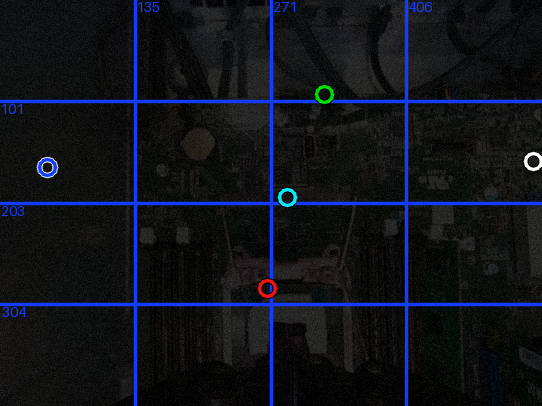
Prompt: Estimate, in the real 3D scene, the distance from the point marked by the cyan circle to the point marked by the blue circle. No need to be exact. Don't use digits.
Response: five inches

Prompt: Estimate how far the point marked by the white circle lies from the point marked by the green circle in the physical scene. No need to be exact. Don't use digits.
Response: five inches

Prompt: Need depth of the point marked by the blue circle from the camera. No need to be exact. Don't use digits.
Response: five inches

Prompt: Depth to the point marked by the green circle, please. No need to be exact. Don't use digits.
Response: eight inches

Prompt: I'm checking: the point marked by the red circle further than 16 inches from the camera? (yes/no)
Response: no

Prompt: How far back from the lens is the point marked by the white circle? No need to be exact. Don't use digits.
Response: eight inches

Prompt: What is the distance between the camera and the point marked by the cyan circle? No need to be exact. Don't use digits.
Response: eight inches

